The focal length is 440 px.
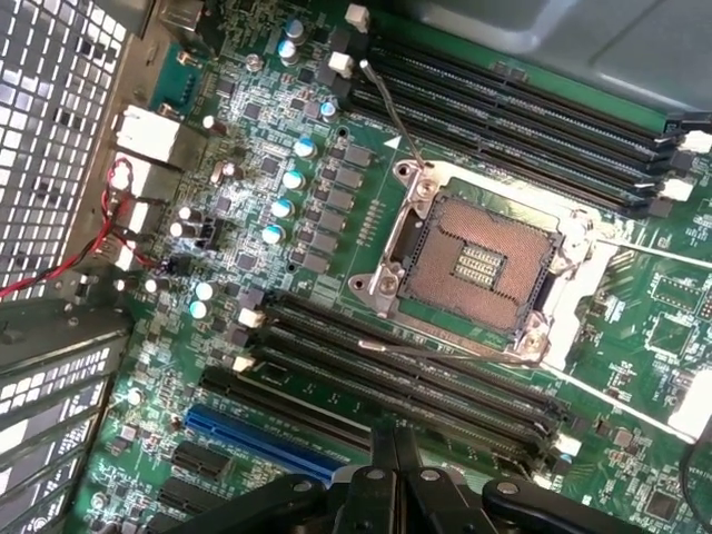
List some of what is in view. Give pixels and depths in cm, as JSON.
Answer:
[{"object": "black slot rails", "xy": [412, 372], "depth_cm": 20.2}]

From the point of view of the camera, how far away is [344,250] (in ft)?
0.67

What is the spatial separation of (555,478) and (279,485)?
0.530 ft

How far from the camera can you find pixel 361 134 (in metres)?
0.20

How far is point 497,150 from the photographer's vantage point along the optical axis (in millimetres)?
193

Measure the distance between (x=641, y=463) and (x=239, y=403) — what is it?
19.2 centimetres

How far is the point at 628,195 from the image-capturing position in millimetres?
193

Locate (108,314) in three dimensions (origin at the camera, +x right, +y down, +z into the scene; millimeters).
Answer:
(-119, 20, 210)

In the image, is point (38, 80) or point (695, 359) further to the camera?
point (695, 359)

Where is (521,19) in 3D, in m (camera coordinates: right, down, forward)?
(0.065, -0.099, 0.170)

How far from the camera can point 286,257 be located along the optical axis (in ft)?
0.68

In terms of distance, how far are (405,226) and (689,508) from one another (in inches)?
7.32

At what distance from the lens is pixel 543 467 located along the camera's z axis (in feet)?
0.63

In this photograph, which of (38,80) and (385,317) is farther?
(385,317)

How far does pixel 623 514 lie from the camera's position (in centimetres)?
20.5

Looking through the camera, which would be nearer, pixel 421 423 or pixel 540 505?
pixel 540 505

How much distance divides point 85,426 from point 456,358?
18.1 centimetres

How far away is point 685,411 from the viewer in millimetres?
154
